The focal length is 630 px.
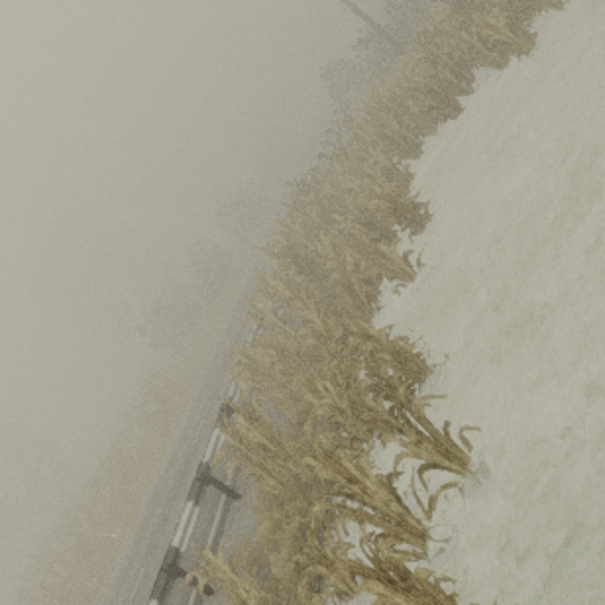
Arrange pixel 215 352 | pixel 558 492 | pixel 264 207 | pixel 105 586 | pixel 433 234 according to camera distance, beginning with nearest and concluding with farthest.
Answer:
pixel 558 492 < pixel 433 234 < pixel 105 586 < pixel 215 352 < pixel 264 207

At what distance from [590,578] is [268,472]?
16.6ft

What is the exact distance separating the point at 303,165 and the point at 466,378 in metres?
32.3

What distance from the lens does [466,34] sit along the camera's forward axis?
1418cm

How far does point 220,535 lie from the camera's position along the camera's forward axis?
41.2 ft

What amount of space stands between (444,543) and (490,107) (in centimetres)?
1106

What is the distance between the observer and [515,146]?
12806 millimetres

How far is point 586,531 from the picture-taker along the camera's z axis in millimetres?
6372

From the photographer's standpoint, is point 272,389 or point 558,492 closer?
point 558,492

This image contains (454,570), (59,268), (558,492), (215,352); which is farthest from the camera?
(59,268)

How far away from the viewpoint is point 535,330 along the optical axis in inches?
347

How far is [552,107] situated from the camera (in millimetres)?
12190

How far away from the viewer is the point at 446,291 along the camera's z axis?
1201 centimetres

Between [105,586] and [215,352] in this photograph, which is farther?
[215,352]

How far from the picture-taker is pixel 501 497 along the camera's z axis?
7510 mm

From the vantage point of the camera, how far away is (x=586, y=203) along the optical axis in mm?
9443

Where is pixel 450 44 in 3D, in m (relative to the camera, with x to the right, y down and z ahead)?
(3.43, -6.10, 14.46)

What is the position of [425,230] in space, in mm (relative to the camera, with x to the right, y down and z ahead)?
(2462, -1569, 13245)

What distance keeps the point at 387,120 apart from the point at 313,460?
1169 centimetres

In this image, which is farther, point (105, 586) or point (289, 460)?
point (105, 586)

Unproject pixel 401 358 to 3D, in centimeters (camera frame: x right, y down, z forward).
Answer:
(135, 71, 936)
